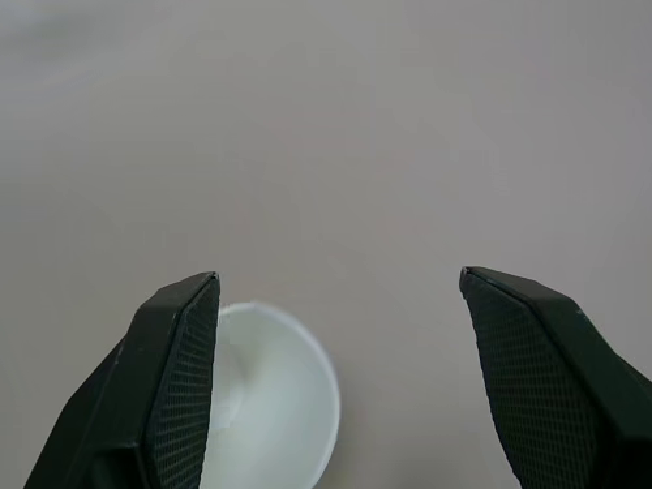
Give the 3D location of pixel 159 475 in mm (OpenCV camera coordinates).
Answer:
(-20, 28, 62)

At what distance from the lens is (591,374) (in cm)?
6.8

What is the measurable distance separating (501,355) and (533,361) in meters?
0.01

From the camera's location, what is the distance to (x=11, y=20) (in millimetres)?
229

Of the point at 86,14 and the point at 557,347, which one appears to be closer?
the point at 557,347

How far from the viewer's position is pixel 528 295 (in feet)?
0.27

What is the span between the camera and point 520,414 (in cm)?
8.2

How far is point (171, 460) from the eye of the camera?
67 mm

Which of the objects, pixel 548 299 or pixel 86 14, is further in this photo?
pixel 86 14

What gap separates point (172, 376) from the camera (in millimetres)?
68

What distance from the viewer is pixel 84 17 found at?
0.24 metres

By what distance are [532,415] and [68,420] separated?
0.06 metres

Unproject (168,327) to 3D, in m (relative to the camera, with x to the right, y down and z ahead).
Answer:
(-0.022, 0.012, 0.073)

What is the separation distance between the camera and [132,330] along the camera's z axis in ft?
0.24

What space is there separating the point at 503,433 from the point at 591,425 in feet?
0.09

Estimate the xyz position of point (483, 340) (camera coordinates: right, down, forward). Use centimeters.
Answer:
(2.9, 1.8, 9.8)

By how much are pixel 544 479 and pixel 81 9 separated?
0.27m

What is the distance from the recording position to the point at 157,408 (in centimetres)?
6.3
